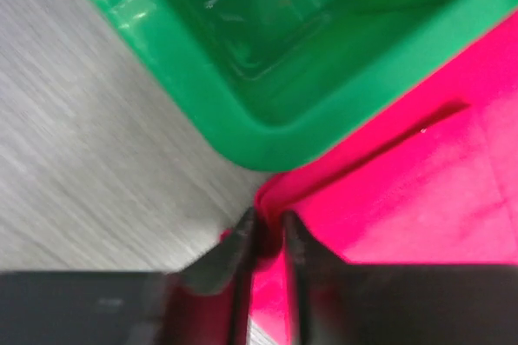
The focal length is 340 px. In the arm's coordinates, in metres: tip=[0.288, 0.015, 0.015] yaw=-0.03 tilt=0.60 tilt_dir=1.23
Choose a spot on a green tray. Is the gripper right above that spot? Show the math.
Green tray: pixel (279, 57)
Going straight down, the gripper lands at: (270, 217)
Offset right in the picture ≈ 0.002 m
Offset up in the picture ≈ 0.066 m
Picture right, in the arm's axes = (cos(yaw), sin(yaw)) = (cos(-0.03), sin(-0.03)) = (1.000, -0.030)
Picture up, in the arm's axes = (-sin(yaw), cos(yaw)) = (0.030, 1.000)
Move = offset right * picture right + offset up * picture up = 0.002 * (1.000, -0.030) + 0.066 * (0.030, 1.000) = (0.004, 0.066) m
Goal = tip + move = (0.288, 0.015) + (0.004, 0.066) = (0.292, 0.081) m
Length of the move = sqrt(0.004^2 + 0.066^2) = 0.066 m
Lined up (within 0.02 m)? 0.066 >= 0.02, so no
